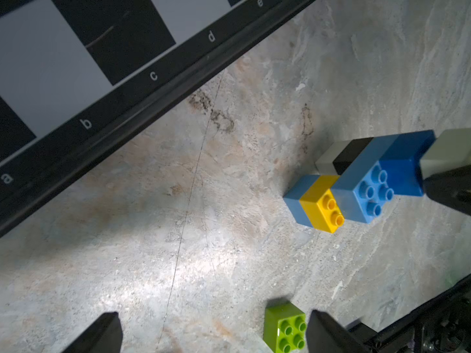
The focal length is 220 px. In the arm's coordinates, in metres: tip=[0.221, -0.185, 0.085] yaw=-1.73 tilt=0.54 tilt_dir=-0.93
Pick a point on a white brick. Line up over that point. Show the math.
White brick: pixel (455, 151)
Spot straight below the gripper: (173, 259)
Gap right in the picture ≈ 0.165 m
Gap up in the picture ≈ 0.074 m
Picture right, in the arm's axes = (cos(yaw), sin(yaw)) = (cos(-1.73), sin(-1.73)) = (-0.159, -0.987)
Picture up, in the arm's axes = (-sin(yaw), cos(yaw)) = (0.987, -0.159)
Move = gap right * picture right + gap up * picture up = 0.165 * (-0.159, -0.987) + 0.074 * (0.987, -0.159) = (0.047, -0.175) m
Goal = tip + move = (0.221, -0.185) + (0.047, -0.175) = (0.268, -0.360) m
Distance to move = sqrt(0.047^2 + (-0.175)^2) = 0.181 m
Lined up to begin with (within 0.02 m)? 0.181 >= 0.02, so no
